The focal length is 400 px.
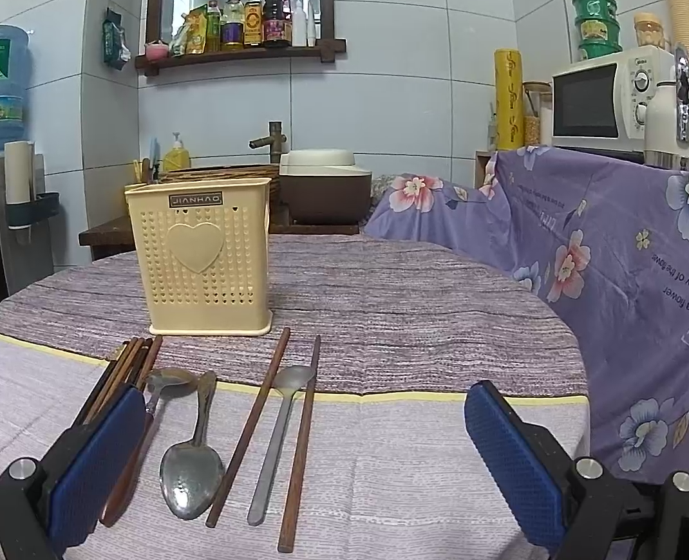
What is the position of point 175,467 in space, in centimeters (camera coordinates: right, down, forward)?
(-9.9, 11.5, 20.4)

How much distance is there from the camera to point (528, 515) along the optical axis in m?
0.069

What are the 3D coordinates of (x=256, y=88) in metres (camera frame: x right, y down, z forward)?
(-0.305, -0.692, 1.287)

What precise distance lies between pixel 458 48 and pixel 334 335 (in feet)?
4.451

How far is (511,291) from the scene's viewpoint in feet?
1.686

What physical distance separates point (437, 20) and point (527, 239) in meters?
0.901

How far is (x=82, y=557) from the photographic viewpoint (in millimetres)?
133

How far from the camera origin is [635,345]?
54.2 centimetres

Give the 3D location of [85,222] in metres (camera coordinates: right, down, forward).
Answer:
(-0.772, -0.172, 0.996)

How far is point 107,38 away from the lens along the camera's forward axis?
918 millimetres

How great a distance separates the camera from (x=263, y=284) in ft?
1.276

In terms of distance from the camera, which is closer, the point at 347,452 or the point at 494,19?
the point at 347,452

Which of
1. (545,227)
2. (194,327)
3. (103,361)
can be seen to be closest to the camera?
(103,361)

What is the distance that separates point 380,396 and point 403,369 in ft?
0.154

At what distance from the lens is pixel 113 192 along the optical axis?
1137mm

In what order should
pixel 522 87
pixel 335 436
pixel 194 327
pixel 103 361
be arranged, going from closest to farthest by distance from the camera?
1. pixel 335 436
2. pixel 103 361
3. pixel 194 327
4. pixel 522 87

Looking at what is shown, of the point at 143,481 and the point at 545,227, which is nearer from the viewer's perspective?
the point at 143,481

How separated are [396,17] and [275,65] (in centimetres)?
49.4

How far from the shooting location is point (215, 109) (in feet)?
4.253

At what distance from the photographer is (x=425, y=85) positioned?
1.323m

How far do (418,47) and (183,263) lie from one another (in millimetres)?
1317

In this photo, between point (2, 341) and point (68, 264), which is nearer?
point (2, 341)

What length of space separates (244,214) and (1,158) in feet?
2.978
